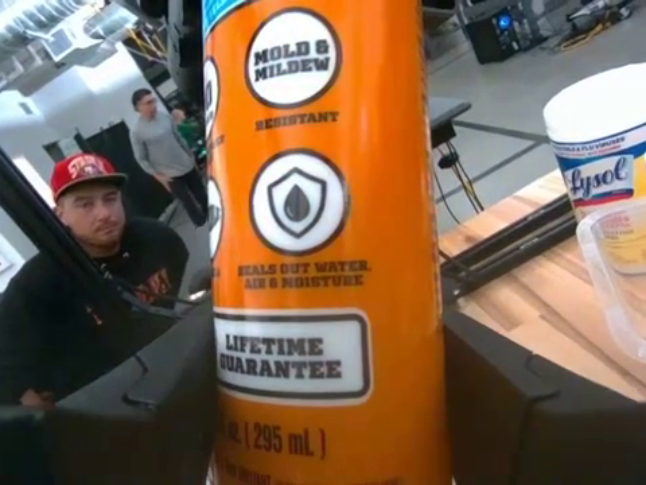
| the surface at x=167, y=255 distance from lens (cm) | 117.4 |
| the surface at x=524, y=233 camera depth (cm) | 69.0 |
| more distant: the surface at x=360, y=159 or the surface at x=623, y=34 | surface at x=623, y=34 |
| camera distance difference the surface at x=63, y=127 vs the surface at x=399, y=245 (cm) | 424.8 |
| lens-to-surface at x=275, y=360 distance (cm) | 7.6 |
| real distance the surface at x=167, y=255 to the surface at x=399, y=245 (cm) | 118.2 |
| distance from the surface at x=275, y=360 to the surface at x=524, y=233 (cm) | 68.8 |
